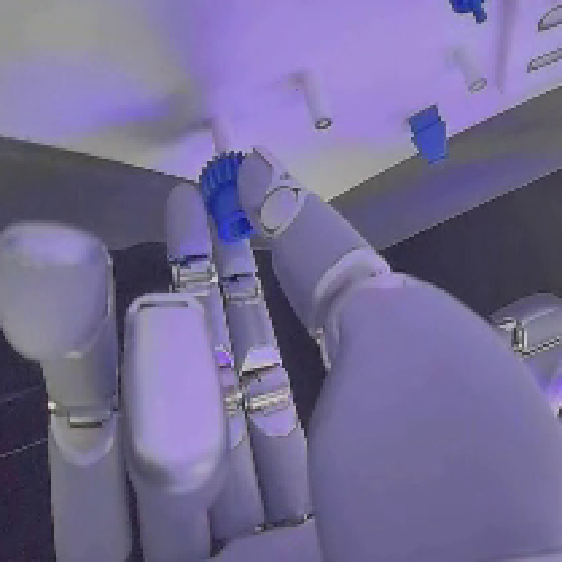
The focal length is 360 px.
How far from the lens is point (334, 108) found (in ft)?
0.559

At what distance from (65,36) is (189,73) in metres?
0.044

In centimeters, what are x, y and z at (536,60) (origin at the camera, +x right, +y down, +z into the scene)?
(12.9, -9.6, 14.6)

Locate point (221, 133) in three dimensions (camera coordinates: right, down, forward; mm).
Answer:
(-26, -51, 151)

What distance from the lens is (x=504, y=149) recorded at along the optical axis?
1.029 feet

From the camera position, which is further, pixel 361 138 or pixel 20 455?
pixel 20 455

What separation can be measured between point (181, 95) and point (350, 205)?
24.1 centimetres

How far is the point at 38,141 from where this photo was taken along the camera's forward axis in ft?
0.379

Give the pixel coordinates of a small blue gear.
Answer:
(224, 184)

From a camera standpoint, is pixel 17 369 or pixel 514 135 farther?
pixel 17 369

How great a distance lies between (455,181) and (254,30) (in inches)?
13.45

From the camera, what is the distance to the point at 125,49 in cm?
9.8

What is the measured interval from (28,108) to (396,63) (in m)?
0.145

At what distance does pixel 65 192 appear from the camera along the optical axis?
0.508 feet

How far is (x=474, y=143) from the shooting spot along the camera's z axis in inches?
10.93

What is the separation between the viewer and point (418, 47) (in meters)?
0.139

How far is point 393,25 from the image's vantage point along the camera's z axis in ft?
0.404
